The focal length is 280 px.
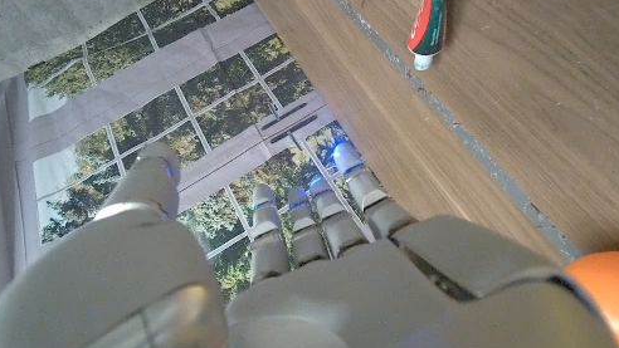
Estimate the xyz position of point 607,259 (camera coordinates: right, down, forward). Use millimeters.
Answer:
(220, 59, 213)

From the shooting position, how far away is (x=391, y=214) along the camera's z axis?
0.346ft

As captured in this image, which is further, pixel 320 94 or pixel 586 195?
pixel 320 94

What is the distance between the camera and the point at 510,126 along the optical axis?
274mm

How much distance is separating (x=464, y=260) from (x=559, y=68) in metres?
0.229

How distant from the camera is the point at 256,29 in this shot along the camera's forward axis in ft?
2.745

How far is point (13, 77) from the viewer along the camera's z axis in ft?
2.781

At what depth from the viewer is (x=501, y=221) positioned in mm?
333

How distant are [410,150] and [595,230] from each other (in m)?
0.232

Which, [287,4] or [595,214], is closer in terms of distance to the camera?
[595,214]

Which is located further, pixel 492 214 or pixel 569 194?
pixel 492 214

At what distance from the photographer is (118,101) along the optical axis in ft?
2.490

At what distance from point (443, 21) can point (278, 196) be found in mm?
415

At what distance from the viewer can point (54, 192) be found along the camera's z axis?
64.1 centimetres

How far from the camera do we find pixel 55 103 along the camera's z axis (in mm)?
779

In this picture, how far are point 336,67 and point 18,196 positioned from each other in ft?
2.561

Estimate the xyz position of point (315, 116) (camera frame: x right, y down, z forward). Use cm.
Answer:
(1.2, -12.5, 68.3)

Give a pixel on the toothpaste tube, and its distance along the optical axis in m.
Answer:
(430, 14), 0.263 m
